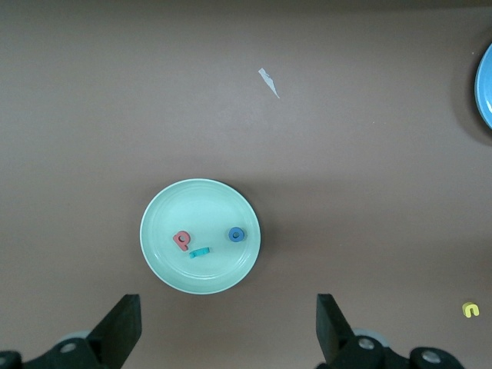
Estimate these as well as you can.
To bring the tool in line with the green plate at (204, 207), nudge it left.
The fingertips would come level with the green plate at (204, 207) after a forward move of 13.3 in.
